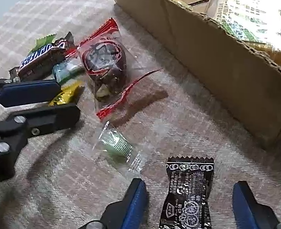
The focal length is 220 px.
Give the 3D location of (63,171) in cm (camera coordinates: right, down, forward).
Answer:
(-5.5, 3.8, 14.4)

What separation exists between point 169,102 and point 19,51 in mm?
223

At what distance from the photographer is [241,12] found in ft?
0.450

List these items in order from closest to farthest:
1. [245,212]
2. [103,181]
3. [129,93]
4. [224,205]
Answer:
[245,212]
[224,205]
[103,181]
[129,93]

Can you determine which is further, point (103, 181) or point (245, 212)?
point (103, 181)

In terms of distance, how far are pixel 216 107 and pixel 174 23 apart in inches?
2.54

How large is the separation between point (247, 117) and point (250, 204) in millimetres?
58

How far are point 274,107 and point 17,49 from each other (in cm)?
30.4

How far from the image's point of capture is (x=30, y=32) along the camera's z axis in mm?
279

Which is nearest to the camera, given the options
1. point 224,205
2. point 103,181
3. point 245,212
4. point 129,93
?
point 245,212

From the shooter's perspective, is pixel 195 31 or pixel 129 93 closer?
pixel 195 31

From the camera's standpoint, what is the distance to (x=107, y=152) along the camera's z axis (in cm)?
14.6

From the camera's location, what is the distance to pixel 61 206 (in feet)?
0.426

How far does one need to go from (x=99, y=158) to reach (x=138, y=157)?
0.089 ft

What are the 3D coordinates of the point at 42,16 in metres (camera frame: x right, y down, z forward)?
(-0.160, -0.151, 0.298)

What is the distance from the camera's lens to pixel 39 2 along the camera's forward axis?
0.344 m

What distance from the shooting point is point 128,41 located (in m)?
0.208

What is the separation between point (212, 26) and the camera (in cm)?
10.0

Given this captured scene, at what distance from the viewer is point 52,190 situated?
13.7 centimetres

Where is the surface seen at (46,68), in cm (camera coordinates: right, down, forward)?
(-9.6, -4.6, 20.4)

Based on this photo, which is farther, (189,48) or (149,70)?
(149,70)

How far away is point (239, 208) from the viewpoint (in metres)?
0.094

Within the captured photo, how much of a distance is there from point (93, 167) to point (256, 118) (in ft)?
0.349
